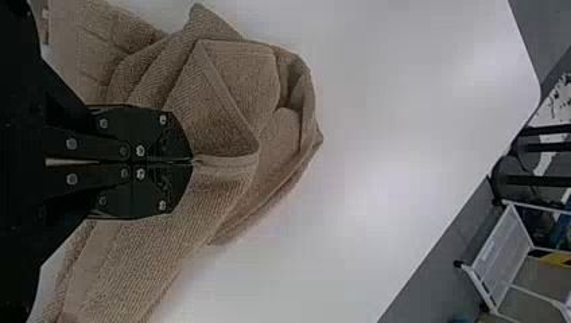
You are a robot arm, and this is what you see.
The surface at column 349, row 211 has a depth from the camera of thirty-five centimetres.
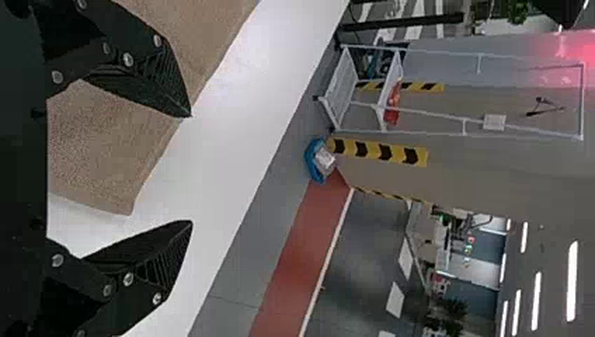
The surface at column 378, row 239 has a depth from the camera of four hundred fifty-four centimetres.
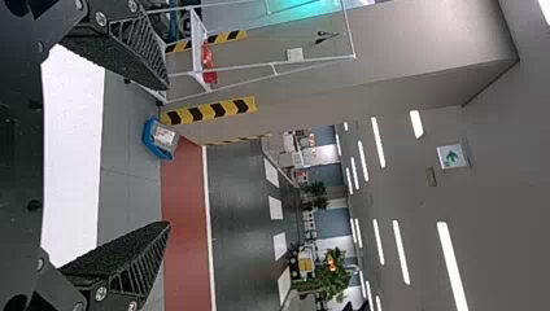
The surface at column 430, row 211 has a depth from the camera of four hundred one centimetres.
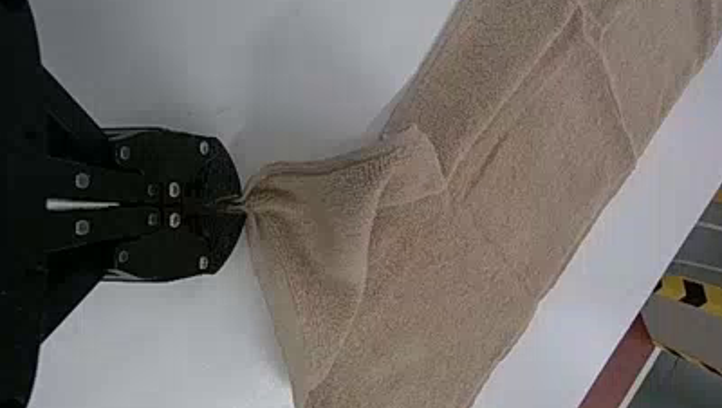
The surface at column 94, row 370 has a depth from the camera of twenty centimetres.
